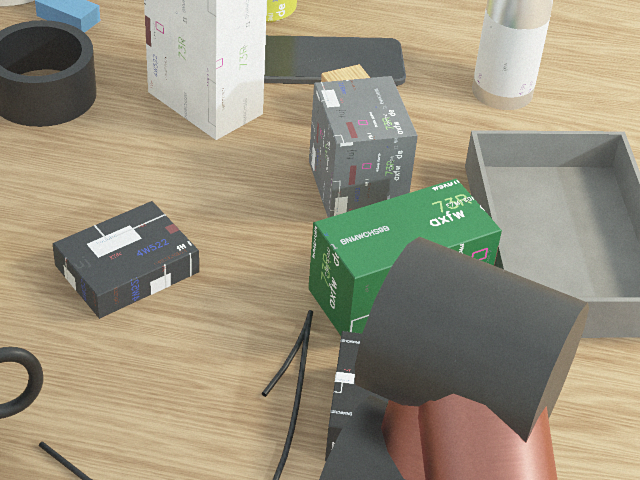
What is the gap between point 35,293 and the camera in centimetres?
96.9

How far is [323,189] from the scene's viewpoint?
41.49 inches

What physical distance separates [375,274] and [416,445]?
0.302 meters

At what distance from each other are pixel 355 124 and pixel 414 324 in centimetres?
43.3

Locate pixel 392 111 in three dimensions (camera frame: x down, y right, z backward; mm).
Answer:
(-104, 59, -1020)

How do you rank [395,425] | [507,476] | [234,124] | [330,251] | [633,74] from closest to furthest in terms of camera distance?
[507,476]
[395,425]
[330,251]
[234,124]
[633,74]

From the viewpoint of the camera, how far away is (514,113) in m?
1.170

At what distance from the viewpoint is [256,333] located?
952 millimetres

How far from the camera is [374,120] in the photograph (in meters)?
1.010

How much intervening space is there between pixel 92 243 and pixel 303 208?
7.26 inches

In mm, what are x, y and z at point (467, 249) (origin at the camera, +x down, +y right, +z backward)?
(7, 110, -940)

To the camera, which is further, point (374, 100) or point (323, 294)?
point (374, 100)

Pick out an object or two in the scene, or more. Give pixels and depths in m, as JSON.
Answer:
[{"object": "phone", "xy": [330, 56], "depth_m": 1.205}]

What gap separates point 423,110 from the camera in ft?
3.823

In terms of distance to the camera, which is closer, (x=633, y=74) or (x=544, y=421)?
(x=544, y=421)

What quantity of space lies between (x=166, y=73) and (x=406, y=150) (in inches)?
9.74

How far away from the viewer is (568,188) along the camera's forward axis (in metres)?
1.092

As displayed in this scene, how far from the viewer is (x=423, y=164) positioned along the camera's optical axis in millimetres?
1108
